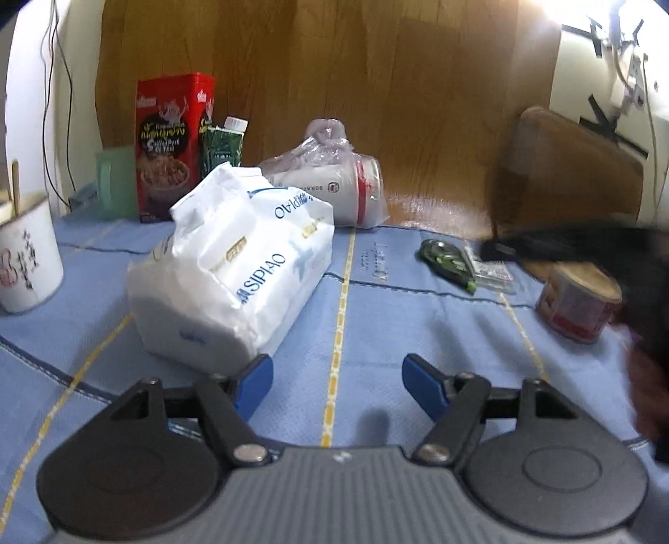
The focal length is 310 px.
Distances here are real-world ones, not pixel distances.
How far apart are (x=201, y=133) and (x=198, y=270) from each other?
10.58 inches

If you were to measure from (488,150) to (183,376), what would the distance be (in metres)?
0.48

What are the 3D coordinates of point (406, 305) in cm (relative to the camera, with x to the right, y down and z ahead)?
(5.2, 1.6, 24.7)

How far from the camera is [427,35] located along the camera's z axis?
1.054ft

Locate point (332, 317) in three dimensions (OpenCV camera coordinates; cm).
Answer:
(-0.6, 2.3, 22.1)

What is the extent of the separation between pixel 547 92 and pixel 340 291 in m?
0.47

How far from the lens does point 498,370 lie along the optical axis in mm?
190

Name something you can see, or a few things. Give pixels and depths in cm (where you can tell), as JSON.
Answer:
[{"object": "knotted clear bag", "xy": [335, 183]}, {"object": "dark green carton", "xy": [223, 144], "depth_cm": 31.0}, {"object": "pale green plastic cup", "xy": [116, 182], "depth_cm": 30.9}, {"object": "short round can", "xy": [579, 303], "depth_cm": 21.6}, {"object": "red tin", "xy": [174, 147], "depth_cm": 29.9}, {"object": "white paper bowl", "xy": [26, 268]}]

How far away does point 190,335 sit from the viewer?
0.14m

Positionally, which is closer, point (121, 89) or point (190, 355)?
point (190, 355)

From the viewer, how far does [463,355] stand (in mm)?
202

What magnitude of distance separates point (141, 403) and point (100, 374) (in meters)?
0.11

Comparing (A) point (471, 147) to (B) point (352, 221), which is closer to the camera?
(B) point (352, 221)

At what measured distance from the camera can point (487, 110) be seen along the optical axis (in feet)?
1.24

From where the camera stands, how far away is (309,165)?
353 mm

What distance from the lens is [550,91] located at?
0.34 m

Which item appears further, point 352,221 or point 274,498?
point 352,221

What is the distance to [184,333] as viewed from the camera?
143 mm
